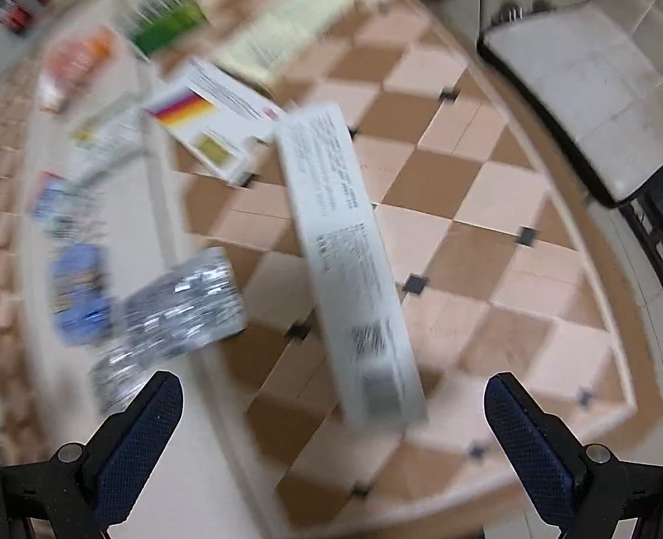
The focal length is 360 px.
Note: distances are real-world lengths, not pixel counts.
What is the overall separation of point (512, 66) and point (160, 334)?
68.1 cm

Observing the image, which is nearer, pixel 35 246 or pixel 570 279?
pixel 570 279

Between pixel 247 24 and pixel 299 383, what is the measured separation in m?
0.329

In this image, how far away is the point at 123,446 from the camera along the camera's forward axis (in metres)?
0.072

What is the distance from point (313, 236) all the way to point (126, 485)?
19.3 centimetres

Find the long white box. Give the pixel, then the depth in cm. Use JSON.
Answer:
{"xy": [347, 260], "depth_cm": 23.4}

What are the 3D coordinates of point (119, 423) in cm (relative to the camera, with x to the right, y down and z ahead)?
(-5.7, 4.1, 7.9)

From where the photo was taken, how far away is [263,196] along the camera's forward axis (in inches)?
10.03

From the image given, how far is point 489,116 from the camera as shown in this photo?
9.00 inches

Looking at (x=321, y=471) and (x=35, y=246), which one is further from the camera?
(x=35, y=246)

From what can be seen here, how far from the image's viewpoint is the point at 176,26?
302 millimetres

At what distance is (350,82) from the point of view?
0.837 ft

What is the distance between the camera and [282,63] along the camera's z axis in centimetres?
26.6

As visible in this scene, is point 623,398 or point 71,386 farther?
point 71,386

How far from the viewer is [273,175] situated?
255mm

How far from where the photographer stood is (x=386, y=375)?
217mm

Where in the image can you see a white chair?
(647, 48)

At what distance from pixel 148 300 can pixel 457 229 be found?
0.781 ft

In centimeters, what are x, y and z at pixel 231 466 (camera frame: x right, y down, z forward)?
(-7.4, 14.4, 23.1)
